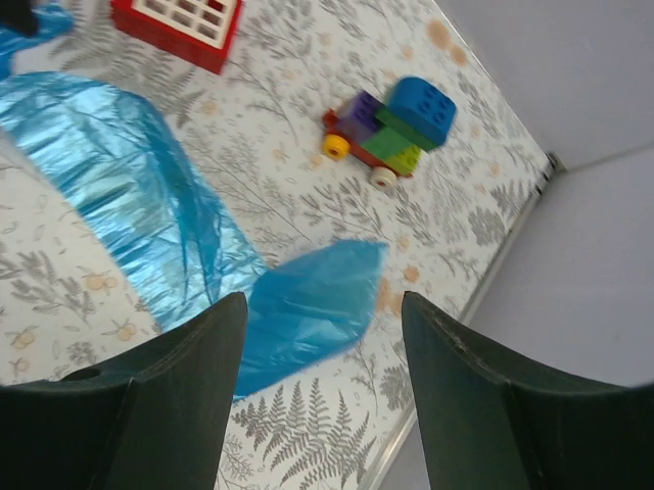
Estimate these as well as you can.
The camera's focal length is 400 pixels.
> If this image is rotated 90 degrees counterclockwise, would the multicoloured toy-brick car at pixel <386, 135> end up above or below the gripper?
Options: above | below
above
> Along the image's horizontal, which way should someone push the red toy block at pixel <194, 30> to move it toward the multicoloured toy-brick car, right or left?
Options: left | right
right
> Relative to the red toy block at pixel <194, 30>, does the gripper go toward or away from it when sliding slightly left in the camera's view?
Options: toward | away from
toward
